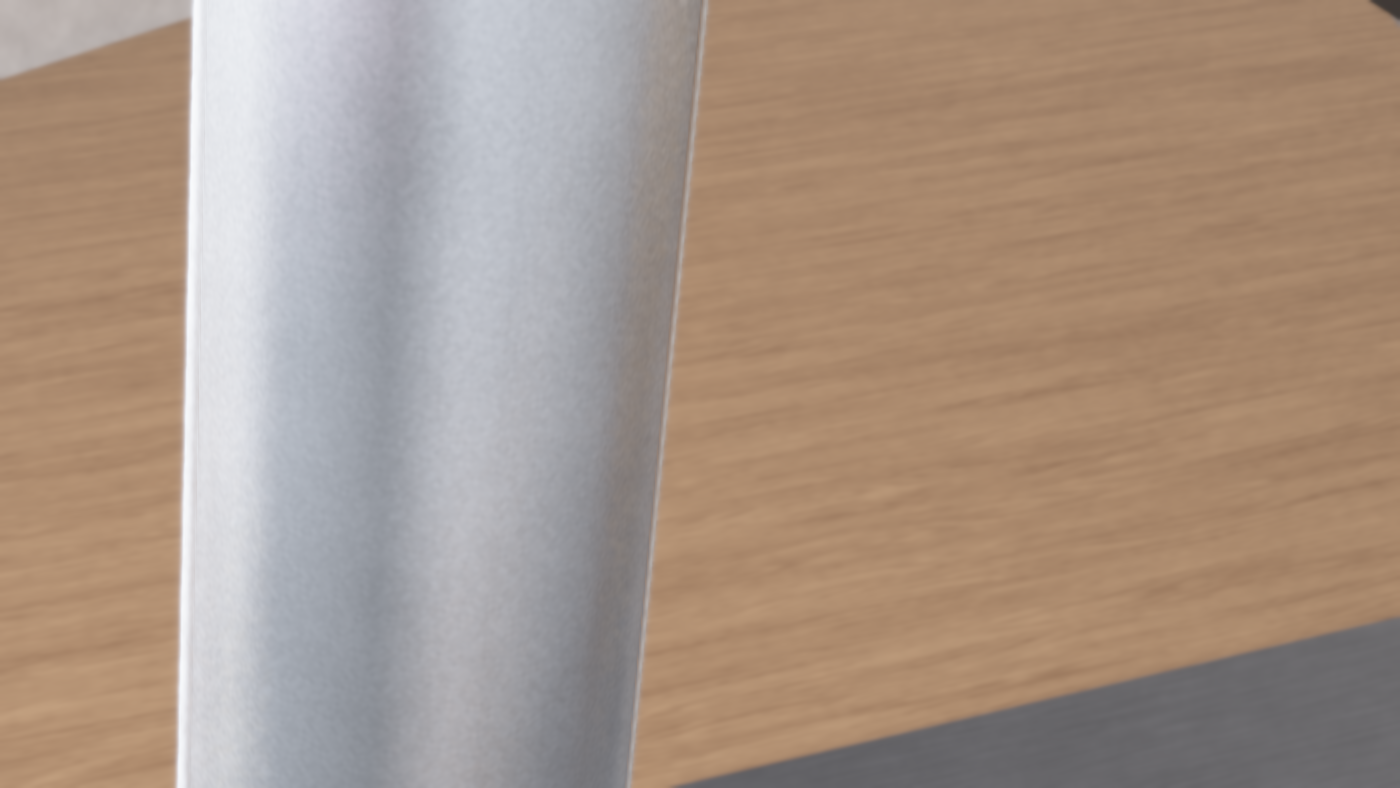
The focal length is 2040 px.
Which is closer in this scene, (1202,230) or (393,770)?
(393,770)

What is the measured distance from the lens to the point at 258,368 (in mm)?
188

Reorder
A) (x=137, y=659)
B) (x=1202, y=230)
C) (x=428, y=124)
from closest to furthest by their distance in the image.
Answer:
(x=428, y=124)
(x=137, y=659)
(x=1202, y=230)

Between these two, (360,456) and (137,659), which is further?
(137,659)

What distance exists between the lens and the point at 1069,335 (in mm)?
2555

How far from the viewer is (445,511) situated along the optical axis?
188 millimetres

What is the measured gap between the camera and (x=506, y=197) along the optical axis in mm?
180

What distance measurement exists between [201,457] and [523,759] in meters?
0.04

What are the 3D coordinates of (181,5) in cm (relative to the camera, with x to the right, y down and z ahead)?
(-98.3, -73.6, 386.9)

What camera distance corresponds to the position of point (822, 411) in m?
2.40

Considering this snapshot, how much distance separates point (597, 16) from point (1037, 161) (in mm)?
2975

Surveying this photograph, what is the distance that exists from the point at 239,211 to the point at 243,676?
0.05 meters

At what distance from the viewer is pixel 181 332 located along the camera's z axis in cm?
264.1

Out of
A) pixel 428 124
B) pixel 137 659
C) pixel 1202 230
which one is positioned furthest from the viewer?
pixel 1202 230

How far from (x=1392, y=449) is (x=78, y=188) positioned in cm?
194.7

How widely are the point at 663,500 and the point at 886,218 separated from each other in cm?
83.6

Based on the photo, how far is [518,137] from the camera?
7.01 inches

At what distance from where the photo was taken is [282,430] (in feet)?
0.62

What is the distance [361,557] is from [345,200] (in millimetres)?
34

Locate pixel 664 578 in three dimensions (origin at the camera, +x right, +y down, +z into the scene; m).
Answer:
(-0.036, 0.188, 2.083)

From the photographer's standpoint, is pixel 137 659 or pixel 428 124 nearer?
pixel 428 124

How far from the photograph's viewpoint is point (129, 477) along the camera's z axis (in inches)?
90.70

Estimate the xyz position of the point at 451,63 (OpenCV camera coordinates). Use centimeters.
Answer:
(-2.1, -2.8, 17.5)
